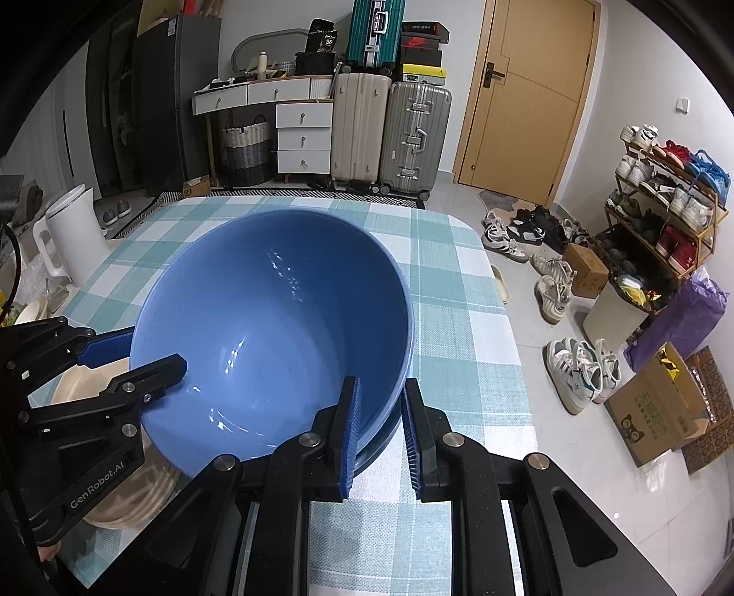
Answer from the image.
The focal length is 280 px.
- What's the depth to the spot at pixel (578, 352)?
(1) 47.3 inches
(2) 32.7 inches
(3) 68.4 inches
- 2
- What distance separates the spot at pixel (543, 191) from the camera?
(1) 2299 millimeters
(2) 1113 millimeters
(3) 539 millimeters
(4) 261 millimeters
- 1
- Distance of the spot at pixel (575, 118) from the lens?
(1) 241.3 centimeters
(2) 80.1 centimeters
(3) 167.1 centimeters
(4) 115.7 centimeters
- 3
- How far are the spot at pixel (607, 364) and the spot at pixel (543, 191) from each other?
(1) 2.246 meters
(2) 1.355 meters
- 1
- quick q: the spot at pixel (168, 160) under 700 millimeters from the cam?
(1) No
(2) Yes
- 1
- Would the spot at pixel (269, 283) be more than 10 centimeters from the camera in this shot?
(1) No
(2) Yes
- 2
